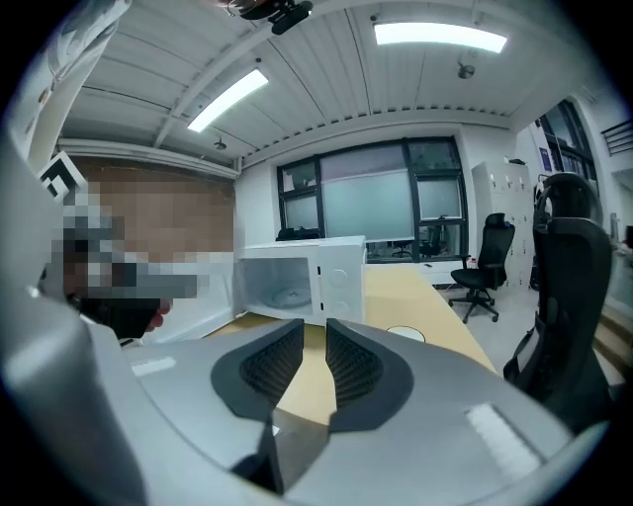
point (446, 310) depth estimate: 15.2in.
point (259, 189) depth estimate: 112.9in.
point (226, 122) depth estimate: 63.3in.
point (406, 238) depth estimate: 90.7in.
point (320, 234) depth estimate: 110.4in.
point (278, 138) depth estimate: 93.3in.
